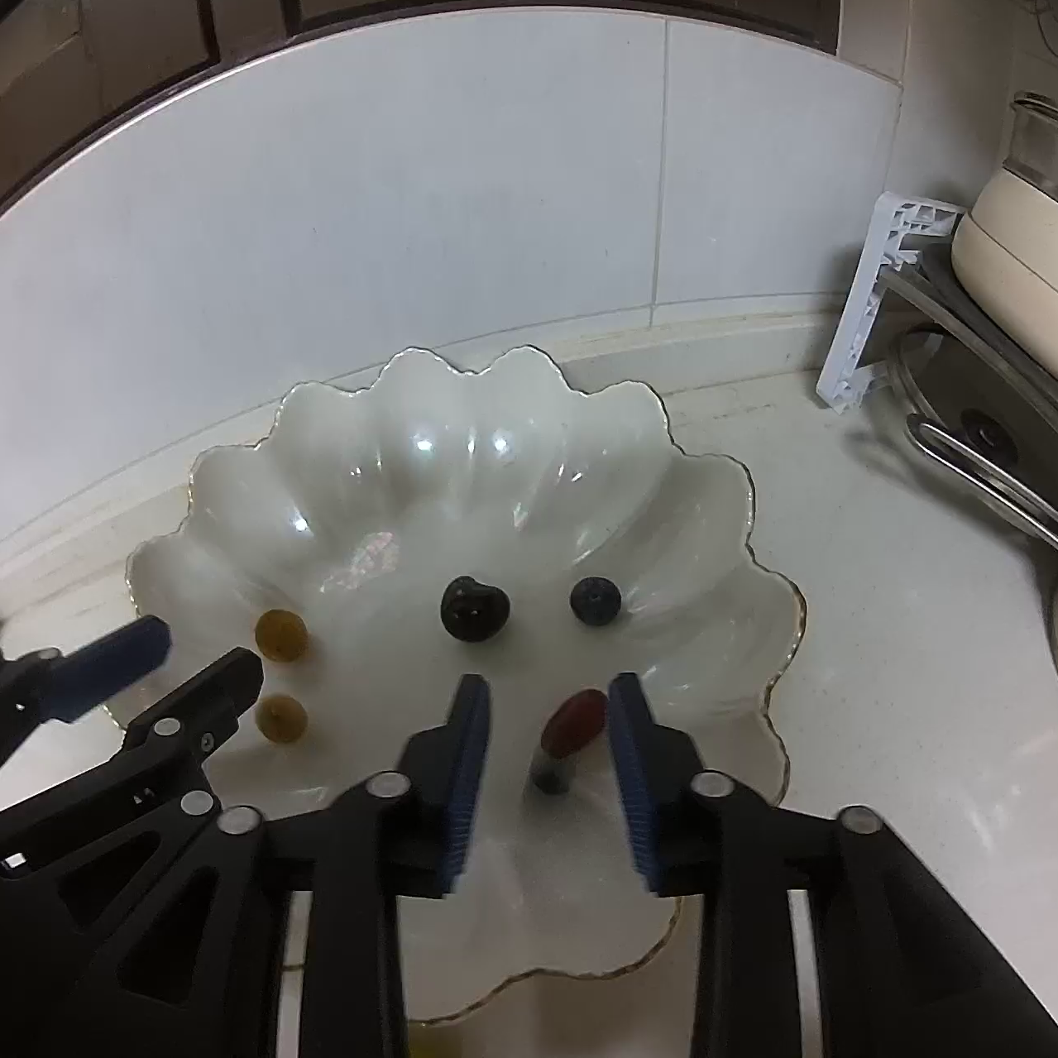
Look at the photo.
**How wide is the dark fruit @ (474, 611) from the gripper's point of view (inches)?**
About 1.1 in

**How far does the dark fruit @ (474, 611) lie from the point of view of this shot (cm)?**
About 21.2 cm

